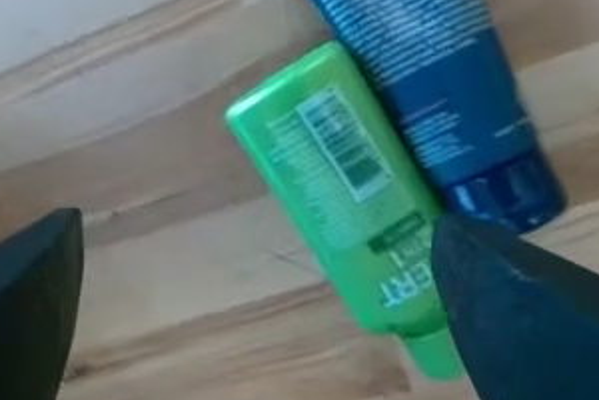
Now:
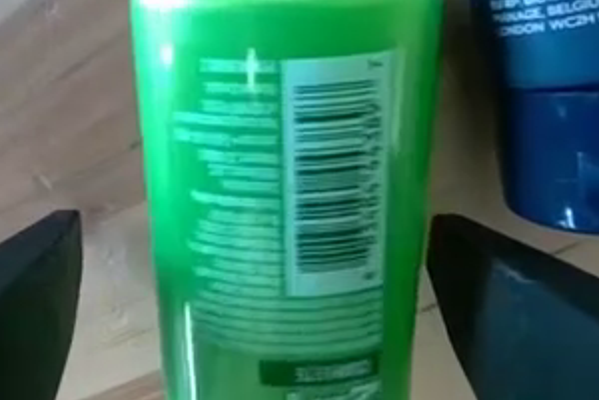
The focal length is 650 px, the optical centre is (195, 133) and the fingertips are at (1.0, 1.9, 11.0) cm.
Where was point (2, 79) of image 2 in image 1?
[199, 122]
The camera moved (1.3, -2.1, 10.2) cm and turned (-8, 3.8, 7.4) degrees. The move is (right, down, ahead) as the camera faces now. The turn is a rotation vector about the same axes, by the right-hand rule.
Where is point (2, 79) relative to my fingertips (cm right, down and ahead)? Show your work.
Same point in image 1: (199, 122)
Lens distortion: small
With the camera's turn undone = (199, 122) rotated by (8, -3.8, -7.4) degrees = (148, 33)
Disparity in x = 148 - 2 = 146 px
Pixels from centre = 148 - 195 = -47 px
Depth = (focal length * move right - pixels from centre * move ahead) / disparity = (650 * 1.3 - (-47) * 10.2) / 146 = (845 - (-479.4)) / 146 = 1324.4 / 146 = 9.1 cm
Right of the camera = (x - centre x) * depth / focal length = (2 - 195) * 9.1 / 650 = -2.7 cm
Down from the camera = (y - centre y) * depth / focal length = (79 - 133) * 9.1 / 650 = -0.8 cm
Offset = (right, down, depth) - fingertips = (-2.7, -0.8, 9.1) - (1.0, 1.9, 11.0) = (-3.7, -2.7, -1.9) cm
Would closing now pinch that exact spot? no
